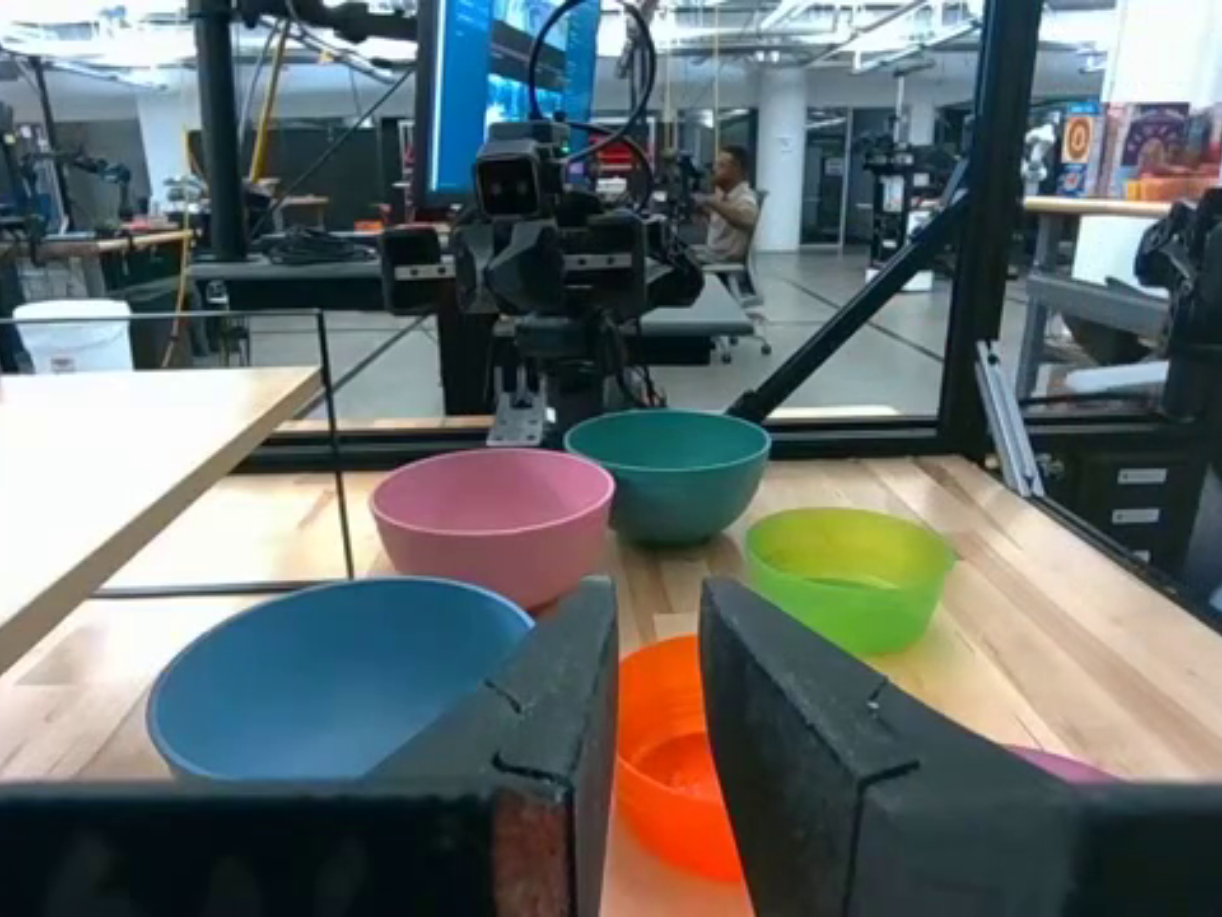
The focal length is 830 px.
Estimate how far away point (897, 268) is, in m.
0.730
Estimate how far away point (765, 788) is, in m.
0.079
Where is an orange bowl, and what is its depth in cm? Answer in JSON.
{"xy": [670, 801], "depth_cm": 29.4}
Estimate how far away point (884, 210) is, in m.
4.033
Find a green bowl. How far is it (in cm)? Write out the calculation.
Position in the image: (846, 564)
Endpoints: (747, 533), (933, 608)
Span in pixels = sqrt((933 - 747)^2 + (608 - 533)^2) = 201 px
Actual span ≈ 12.1 cm
Depth = focal length * actual span / span in pixels = 830 * 12.1 / 201 = 50.0 cm
